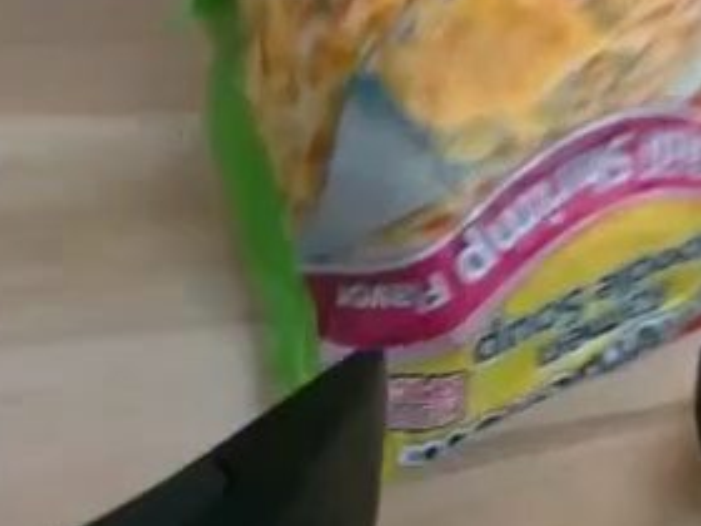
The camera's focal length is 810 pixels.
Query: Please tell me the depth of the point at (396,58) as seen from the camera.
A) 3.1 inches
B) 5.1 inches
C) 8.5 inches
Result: B) 5.1 inches
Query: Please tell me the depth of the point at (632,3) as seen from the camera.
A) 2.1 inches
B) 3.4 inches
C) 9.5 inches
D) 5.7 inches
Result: D) 5.7 inches
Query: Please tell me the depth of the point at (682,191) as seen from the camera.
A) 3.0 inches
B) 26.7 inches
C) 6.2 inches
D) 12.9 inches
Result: C) 6.2 inches
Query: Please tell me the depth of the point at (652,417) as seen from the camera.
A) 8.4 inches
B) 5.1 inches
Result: A) 8.4 inches
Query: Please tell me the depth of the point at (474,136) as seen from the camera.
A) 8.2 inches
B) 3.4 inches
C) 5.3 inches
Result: C) 5.3 inches
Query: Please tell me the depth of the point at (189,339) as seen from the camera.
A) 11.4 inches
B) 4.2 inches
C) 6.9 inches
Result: C) 6.9 inches
